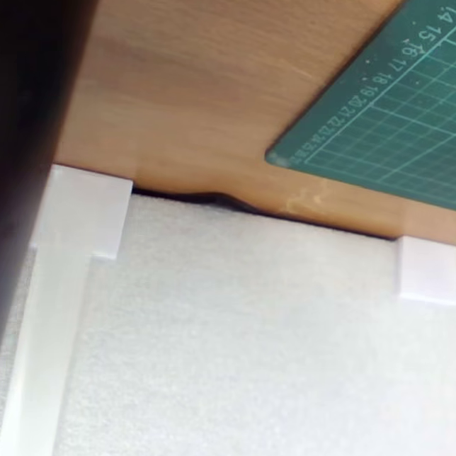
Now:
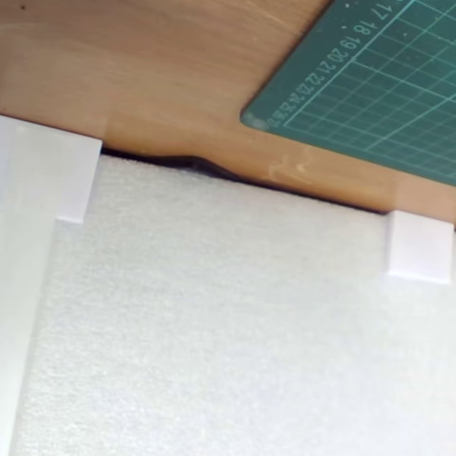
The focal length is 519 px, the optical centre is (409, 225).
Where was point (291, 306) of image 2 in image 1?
[309, 332]
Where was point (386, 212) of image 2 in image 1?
[396, 238]
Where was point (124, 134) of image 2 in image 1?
[154, 174]
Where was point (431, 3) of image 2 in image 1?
[440, 58]
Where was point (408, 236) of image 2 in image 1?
[417, 260]
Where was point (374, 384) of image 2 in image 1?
[389, 404]
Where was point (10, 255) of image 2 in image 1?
[49, 291]
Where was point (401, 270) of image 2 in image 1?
[411, 293]
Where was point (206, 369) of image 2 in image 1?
[231, 394]
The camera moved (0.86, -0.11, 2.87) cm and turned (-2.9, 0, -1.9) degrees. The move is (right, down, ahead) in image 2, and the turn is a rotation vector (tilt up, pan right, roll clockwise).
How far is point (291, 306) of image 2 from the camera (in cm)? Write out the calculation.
Same point in image 1: (309, 332)
Lens distortion: small
Without the rotation = (309, 332) rotated by (2.9, 0, 1.9) degrees = (307, 302)
Shift in x = 307 − 291 = 16 px
Pixels from centre = 307 − 409 = -102 px
Depth = (focal length × move right − pixels from centre × move ahead) ÷ shift = (519 × 0.86 − (-102) × 2.87) ÷ 16 = (446.34 − (-292.74)) ÷ 16 = 739.08 ÷ 16 = 46.2 cm
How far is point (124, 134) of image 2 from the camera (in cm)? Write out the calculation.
Same point in image 1: (154, 174)
Lens distortion: small
Without the rotation = (154, 174) rotated by (2.9, 0, 1.9) degrees = (155, 139)
Shift in x = 155 − 124 = 31 px
Pixels from centre = 155 − 409 = -254 px
Depth = (focal length × move right − pixels from centre × move ahead) ÷ shift = (519 × 0.86 − (-254) × 2.87) ÷ 31 = (446.34 − (-728.98)) ÷ 31 = 1175.32 ÷ 31 = 37.9 cm
